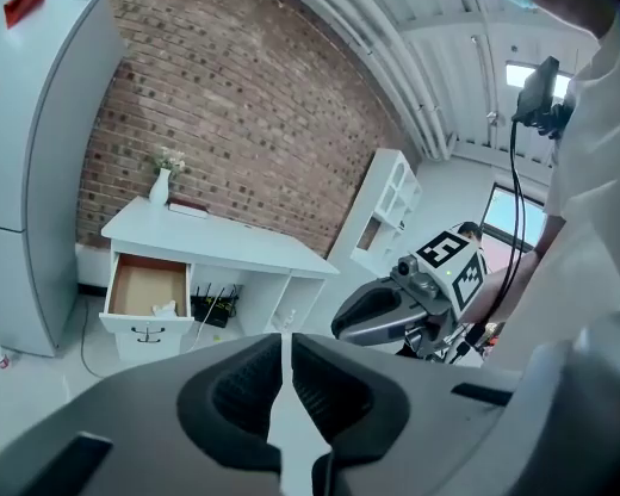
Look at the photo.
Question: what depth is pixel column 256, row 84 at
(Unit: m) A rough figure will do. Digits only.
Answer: 1.0

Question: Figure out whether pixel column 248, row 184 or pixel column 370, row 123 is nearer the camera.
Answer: pixel column 248, row 184

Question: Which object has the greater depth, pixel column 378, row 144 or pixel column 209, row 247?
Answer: pixel column 378, row 144

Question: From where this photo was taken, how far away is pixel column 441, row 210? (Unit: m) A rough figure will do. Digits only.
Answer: 2.5

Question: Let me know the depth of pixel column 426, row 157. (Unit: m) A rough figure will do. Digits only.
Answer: 2.8

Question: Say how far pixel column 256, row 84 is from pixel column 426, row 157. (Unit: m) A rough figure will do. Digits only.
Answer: 3.1

